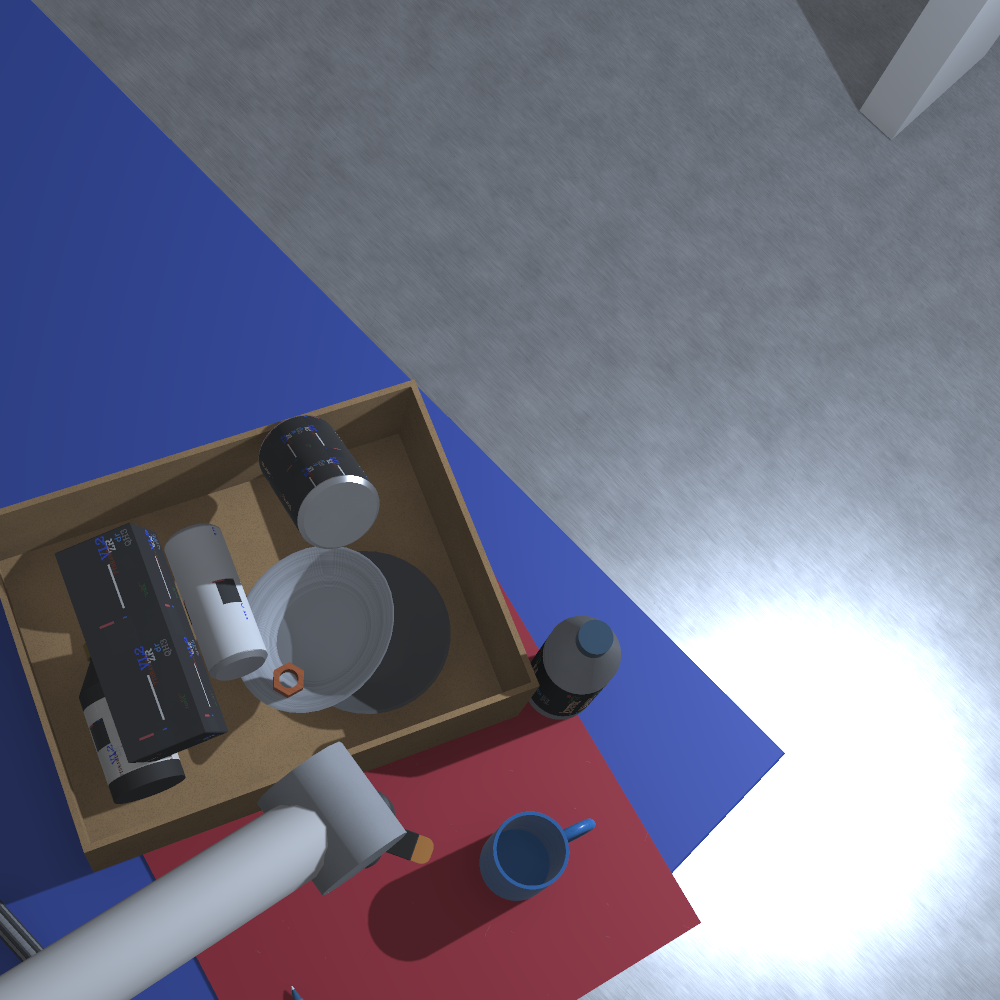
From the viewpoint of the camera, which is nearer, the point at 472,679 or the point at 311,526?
the point at 311,526

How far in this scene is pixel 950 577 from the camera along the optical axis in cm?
255.4

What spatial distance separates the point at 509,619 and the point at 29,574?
0.44m

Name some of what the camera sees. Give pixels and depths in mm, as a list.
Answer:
- box [141,643]: 1447 mm
- can [215,602]: 1538 mm

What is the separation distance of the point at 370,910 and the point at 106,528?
42.2 centimetres

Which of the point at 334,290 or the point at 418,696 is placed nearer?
the point at 418,696

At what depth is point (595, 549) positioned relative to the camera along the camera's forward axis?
248.6cm

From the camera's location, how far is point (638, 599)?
97.30 inches

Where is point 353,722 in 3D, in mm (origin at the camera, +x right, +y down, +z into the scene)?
(-133, 201, 1605)

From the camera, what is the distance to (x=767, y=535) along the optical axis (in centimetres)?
253.3

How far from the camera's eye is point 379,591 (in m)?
1.56

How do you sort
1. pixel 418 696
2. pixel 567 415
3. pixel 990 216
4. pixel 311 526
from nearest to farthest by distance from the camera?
pixel 311 526 < pixel 418 696 < pixel 567 415 < pixel 990 216

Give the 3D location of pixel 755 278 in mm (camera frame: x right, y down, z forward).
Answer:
(384, -333, 2667)

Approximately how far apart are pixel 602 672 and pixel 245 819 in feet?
1.13

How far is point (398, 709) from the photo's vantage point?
161.5cm

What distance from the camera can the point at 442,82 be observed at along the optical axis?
2.70 meters

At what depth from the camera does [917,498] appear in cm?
258.7

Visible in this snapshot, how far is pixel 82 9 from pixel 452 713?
157.6 centimetres
